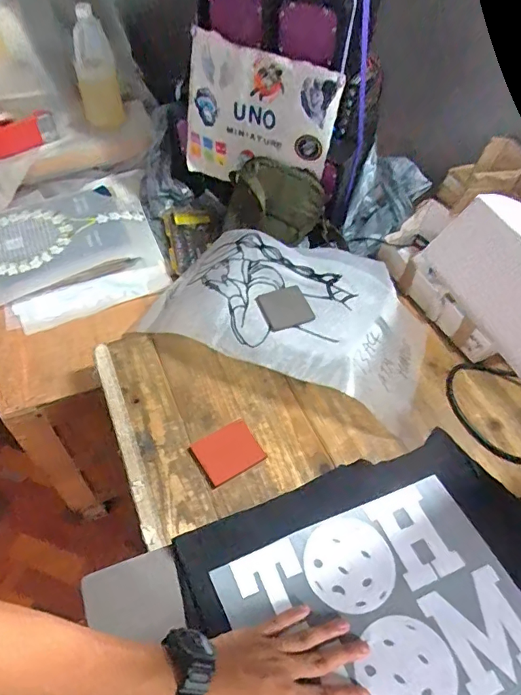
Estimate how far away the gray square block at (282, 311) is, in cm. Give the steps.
Endpoints: (263, 318), (306, 299)
True span ≈ 7.8 cm
Span in pixels = √((306 - 263)² + (318 - 299)²) = 47 px
Focal length ≈ 470 px
Distance = focal length · true span / span in pixels = 470 · 7.8 / 47 = 78.0 cm
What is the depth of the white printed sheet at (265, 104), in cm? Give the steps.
Endpoints: (188, 86), (345, 86)
True span ≈ 29.3 cm
Span in pixels = 345 - 188 = 157 px
Distance = focal length · true span / span in pixels = 470 · 29.3 / 157 = 87.7 cm
